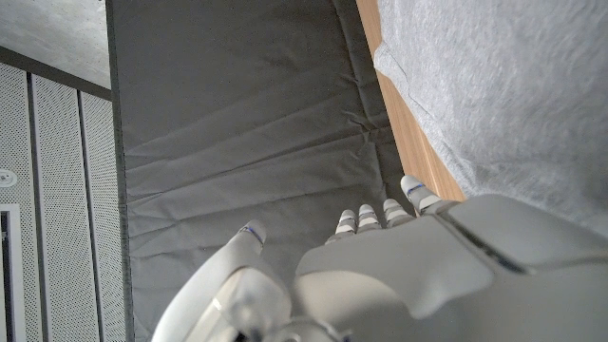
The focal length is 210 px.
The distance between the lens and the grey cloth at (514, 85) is 11.4cm.
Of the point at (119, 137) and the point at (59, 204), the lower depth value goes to the point at (119, 137).
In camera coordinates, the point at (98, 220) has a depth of 119.2cm.
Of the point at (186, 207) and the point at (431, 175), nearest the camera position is the point at (431, 175).
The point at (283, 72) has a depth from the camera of 56.5cm.
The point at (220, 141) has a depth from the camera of 59.7cm.
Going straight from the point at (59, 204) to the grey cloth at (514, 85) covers 167.4cm.
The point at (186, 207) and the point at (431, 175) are 61.4cm apart.
